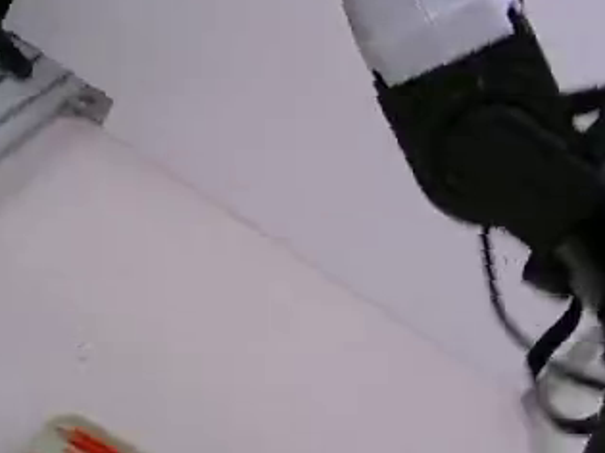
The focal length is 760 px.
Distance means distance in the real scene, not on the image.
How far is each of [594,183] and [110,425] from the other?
0.40 m

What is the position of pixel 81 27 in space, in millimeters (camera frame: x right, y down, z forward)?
(-246, -221, 808)

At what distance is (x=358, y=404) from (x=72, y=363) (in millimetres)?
303

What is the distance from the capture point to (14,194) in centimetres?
67.0

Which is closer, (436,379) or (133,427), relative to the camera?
(133,427)

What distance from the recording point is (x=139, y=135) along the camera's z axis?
0.86 metres

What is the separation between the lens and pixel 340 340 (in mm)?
824

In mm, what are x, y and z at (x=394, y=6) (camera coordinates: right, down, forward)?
(31, -75, 256)

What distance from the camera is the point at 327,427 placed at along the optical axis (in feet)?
2.29

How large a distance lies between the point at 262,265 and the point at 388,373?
6.99 inches

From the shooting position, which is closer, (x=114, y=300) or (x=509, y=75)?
(x=509, y=75)

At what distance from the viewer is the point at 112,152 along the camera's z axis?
2.728 ft

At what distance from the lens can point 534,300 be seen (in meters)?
0.91

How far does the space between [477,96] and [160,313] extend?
470mm

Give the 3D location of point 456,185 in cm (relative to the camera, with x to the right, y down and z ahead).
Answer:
(5.3, -1.5, 27.1)

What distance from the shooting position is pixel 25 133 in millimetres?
710

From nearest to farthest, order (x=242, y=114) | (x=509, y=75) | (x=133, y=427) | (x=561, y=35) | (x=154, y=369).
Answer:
(x=509, y=75), (x=133, y=427), (x=154, y=369), (x=561, y=35), (x=242, y=114)

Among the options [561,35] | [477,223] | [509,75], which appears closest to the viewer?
[509,75]

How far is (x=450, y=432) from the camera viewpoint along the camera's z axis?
2.679ft

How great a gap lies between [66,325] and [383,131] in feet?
1.35

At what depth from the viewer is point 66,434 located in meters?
0.51

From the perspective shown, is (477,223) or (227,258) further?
(227,258)

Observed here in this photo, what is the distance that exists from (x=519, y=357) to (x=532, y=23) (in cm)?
40.5
